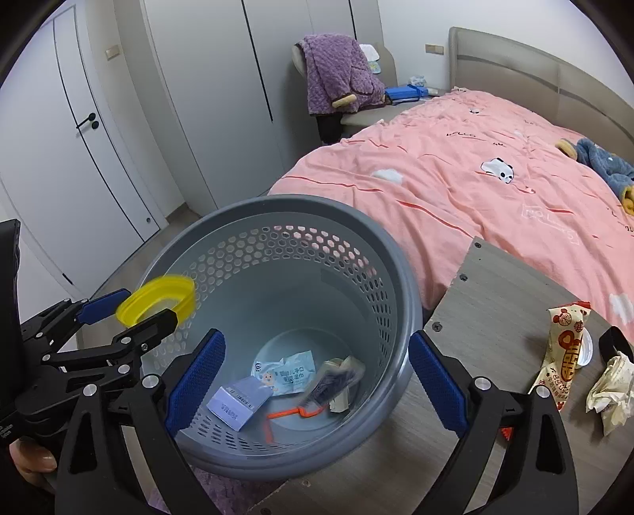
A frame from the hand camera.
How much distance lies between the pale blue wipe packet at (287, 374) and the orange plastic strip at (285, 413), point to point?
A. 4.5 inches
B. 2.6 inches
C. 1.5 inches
B. 2.6 inches

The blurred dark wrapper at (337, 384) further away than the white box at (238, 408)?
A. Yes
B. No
A. Yes

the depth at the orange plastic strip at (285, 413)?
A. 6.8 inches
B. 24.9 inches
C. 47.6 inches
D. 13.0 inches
D. 13.0 inches

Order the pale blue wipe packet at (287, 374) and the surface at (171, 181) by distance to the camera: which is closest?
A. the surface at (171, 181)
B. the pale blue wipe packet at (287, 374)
B. the pale blue wipe packet at (287, 374)

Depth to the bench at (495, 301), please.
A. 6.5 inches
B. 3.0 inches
A. 6.5 inches

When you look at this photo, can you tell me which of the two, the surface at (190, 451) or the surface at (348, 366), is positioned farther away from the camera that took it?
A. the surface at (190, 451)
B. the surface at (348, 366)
B. the surface at (348, 366)

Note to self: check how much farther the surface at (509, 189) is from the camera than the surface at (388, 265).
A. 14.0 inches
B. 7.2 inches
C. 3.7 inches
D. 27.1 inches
B. 7.2 inches

